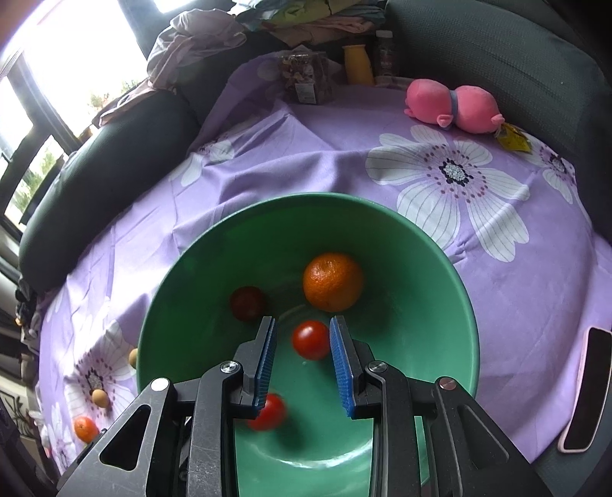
1. How far is the bowl at pixel [465, 306] from me, looking through this camera?
I'd say 8.8 centimetres.
2. How far is the point at [326, 208] from me, looking through this camera?
I'd say 15.1 centimetres.
3. How far is the point at [431, 215] from me, looking through this camera?
I'd say 21.0 centimetres.
